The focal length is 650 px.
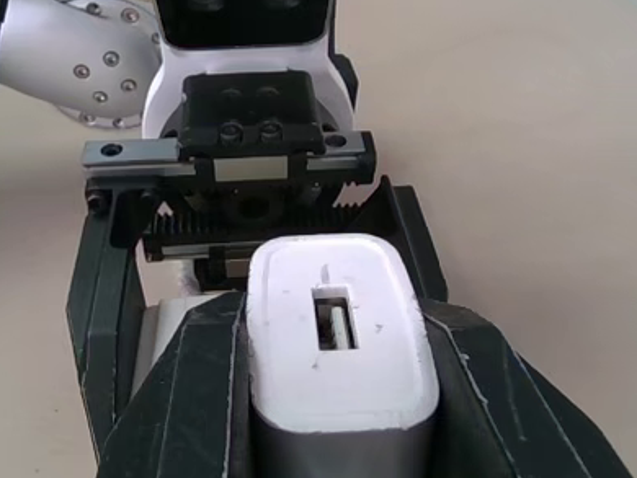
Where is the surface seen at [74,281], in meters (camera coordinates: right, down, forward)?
(-0.054, 0.009, 0.139)

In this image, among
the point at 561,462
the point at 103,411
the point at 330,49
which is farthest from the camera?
the point at 330,49

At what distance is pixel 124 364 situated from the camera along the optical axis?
131 mm

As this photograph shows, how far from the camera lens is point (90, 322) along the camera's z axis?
5.12 inches

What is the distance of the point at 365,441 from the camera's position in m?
0.073

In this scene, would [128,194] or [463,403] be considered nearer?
[463,403]

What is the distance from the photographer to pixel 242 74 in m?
0.169

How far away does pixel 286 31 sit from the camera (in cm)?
16.4

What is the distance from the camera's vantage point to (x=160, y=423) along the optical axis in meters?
0.063

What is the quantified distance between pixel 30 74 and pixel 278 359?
0.189m

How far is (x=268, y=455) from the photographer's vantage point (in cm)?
7.5

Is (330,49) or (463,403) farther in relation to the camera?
(330,49)

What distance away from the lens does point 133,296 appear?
14.4cm

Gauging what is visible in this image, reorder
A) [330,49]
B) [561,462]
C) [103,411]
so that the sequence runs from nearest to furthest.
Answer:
1. [561,462]
2. [103,411]
3. [330,49]

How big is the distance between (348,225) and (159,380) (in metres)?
0.115

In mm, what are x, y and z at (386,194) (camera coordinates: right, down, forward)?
(18, -12, 177)

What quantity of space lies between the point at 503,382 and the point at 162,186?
111 mm

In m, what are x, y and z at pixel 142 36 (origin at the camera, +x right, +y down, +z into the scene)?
(-0.062, -0.072, 0.226)

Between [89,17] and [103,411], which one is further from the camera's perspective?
[89,17]

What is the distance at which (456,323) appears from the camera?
84 mm

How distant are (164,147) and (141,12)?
0.293 feet

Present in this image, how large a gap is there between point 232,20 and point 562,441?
0.127 m
